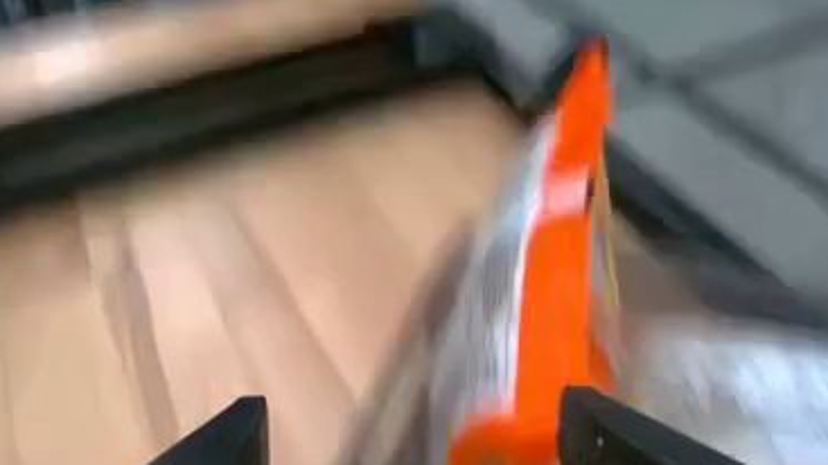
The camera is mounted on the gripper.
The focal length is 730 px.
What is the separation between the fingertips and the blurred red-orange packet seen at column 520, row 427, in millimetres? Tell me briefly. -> That's about 33 mm.
